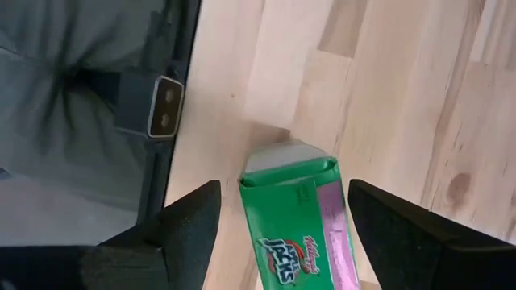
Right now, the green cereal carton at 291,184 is 6 millimeters from the gripper tips.
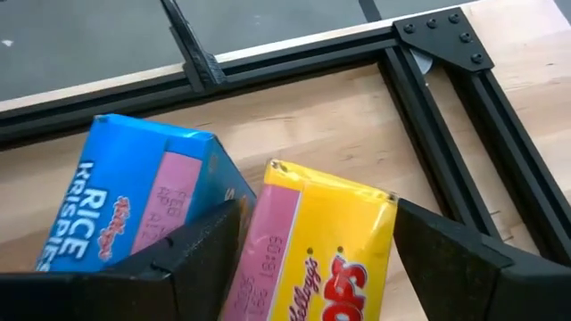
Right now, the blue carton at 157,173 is 57 millimeters from the gripper tips.
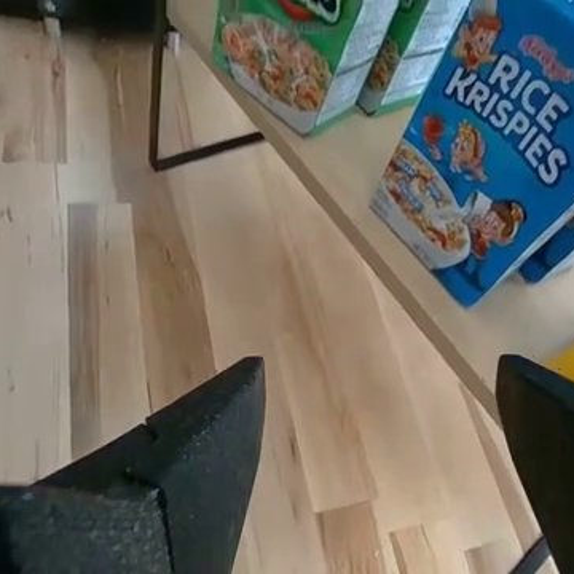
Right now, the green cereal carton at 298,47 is 192 millimeters from the gripper tips.
